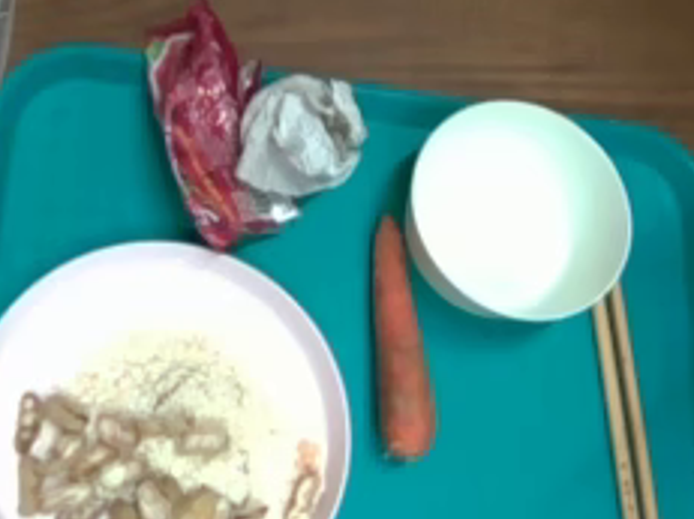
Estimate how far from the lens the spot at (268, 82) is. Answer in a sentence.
In this image, the depth of the spot at (268, 82) is roughly 21.1 inches.

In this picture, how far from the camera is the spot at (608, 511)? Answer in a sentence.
Relative to the camera, the spot at (608, 511) sits at a depth of 21.0 inches.

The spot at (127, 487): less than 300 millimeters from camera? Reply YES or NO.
NO

